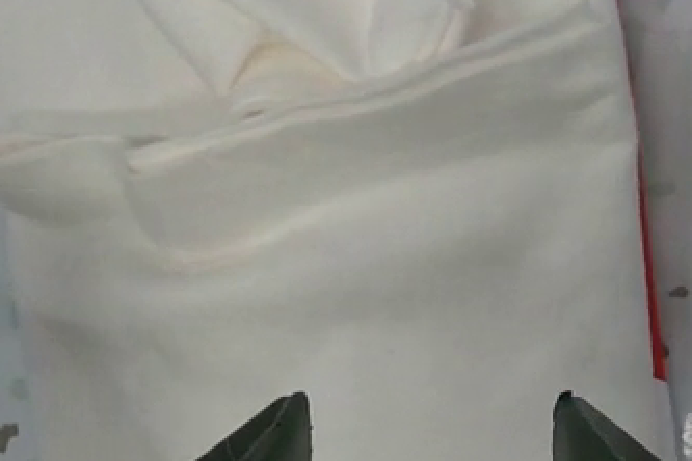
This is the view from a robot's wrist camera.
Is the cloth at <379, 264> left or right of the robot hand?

Left.

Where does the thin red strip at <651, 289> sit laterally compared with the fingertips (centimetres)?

5.9 cm to the right.

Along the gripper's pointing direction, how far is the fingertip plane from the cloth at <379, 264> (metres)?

0.092 m.

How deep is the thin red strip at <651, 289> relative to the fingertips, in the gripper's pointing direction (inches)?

2.6 in.

